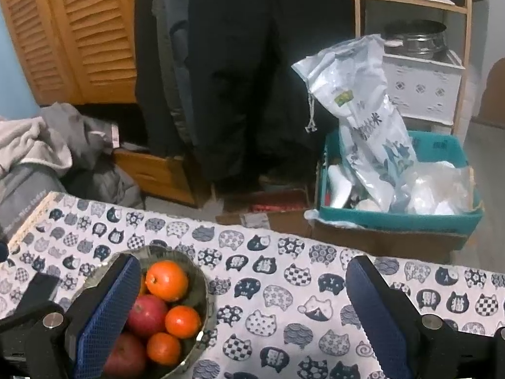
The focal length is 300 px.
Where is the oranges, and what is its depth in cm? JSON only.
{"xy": [168, 281], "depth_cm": 41.0}
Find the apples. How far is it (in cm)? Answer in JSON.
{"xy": [146, 314], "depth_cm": 36.7}
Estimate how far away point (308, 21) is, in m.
0.55
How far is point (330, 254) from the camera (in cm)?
43.7
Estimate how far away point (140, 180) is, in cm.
110.0
